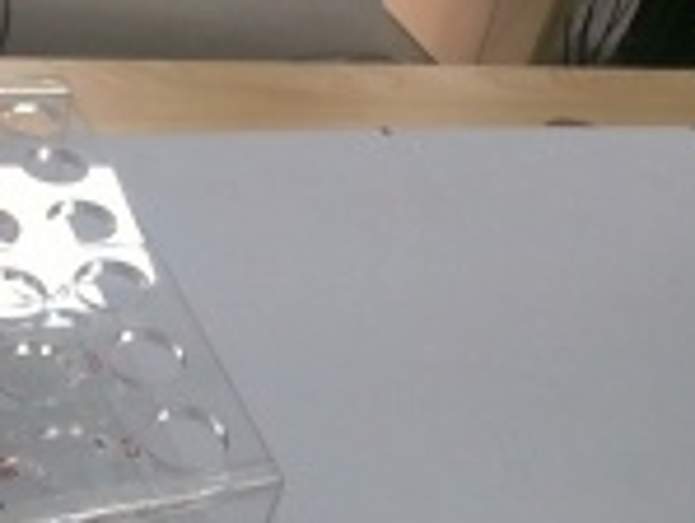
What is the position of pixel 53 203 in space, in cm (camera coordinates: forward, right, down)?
(24.8, -7.3, -1.4)

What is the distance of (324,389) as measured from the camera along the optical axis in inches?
12.83

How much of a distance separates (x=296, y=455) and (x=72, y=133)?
0.11m

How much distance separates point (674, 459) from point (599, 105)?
322mm

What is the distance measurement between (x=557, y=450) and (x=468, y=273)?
0.303ft

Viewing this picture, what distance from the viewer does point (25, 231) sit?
23.6 centimetres

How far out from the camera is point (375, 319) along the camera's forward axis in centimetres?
36.4

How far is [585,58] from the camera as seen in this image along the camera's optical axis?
198.6 centimetres

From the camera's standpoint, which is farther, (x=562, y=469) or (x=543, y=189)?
(x=543, y=189)

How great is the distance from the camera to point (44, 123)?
27.7 cm

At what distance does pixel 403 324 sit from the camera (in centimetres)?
36.6

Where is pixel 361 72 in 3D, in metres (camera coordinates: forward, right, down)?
(0.576, 0.006, -0.104)

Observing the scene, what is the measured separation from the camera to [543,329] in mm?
387

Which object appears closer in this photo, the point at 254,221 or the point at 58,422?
the point at 58,422

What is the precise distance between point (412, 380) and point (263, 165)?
129 millimetres

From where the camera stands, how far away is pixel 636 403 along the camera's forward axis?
366 millimetres

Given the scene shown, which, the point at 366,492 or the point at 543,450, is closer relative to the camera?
the point at 366,492

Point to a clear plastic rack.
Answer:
[72, 403]
